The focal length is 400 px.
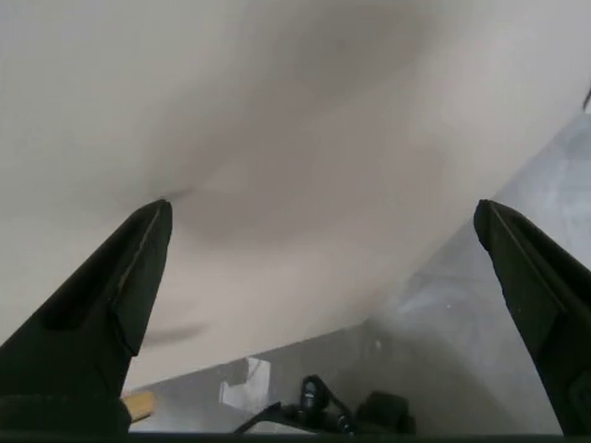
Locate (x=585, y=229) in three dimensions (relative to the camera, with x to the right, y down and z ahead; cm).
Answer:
(40.6, 1.1, 56.0)

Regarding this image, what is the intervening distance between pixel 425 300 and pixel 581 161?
0.992ft

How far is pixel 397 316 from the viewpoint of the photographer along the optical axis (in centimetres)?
66.7

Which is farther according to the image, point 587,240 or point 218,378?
point 218,378

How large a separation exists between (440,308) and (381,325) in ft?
0.334

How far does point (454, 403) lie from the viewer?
2.005 ft

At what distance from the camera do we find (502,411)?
58.0 centimetres

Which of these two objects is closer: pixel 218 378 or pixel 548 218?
pixel 548 218

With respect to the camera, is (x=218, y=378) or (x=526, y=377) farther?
(x=218, y=378)

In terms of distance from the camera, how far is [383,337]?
674mm

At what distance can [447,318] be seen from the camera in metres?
0.630

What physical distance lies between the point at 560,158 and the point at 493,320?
258 mm

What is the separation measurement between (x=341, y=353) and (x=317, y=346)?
0.162 ft

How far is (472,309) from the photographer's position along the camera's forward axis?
616 mm

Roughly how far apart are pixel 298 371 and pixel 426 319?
0.838ft

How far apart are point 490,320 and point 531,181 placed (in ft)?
0.712

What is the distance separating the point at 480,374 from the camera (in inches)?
23.59

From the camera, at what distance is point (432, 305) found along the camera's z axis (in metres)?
0.643

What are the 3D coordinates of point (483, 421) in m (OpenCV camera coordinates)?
(0.277, 0.296, 0.590)

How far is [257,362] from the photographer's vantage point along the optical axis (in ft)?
2.599

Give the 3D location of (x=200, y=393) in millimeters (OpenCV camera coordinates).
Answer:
(-200, 359, 840)
